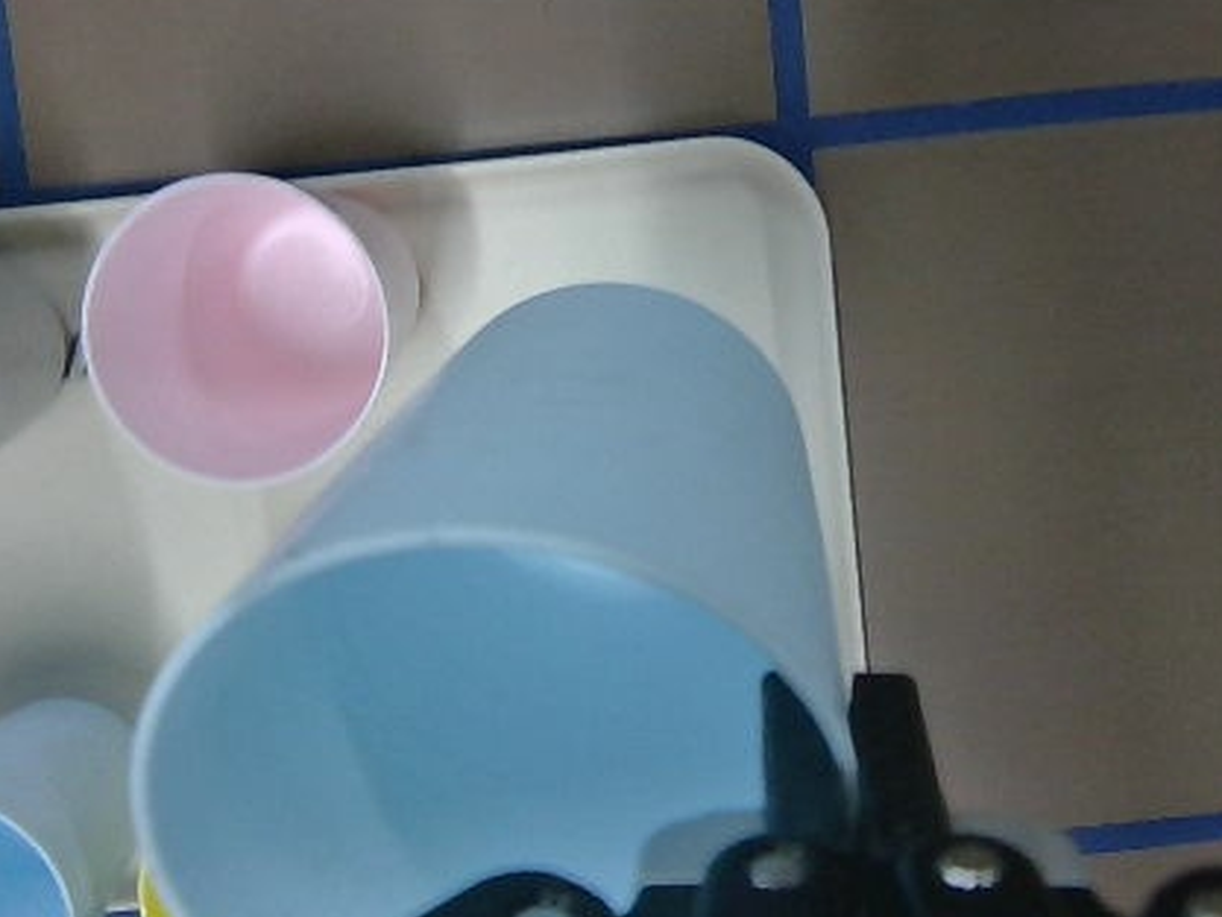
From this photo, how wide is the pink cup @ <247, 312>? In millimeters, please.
Maybe 89 mm.
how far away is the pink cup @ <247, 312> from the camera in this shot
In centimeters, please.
I'd estimate 42.5 cm.
